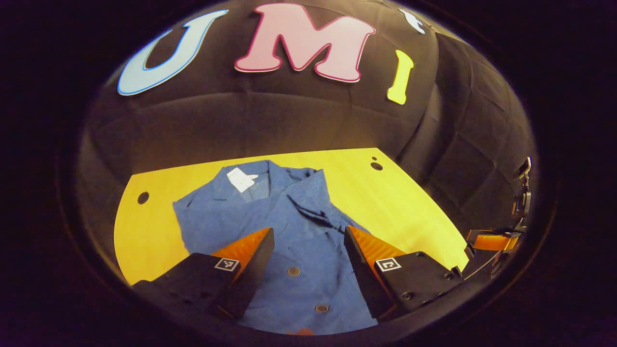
From the camera's viewpoint, the closer of the blue garment @ (270, 217) and the yellow wooden table @ (395, 202) is the blue garment.
From the camera's viewpoint, the closer of the spot at (233, 251) and the spot at (353, 179) is the spot at (233, 251).
From the camera's viewpoint, the closer of the spot at (234, 188) and the spot at (255, 69) is the spot at (255, 69).
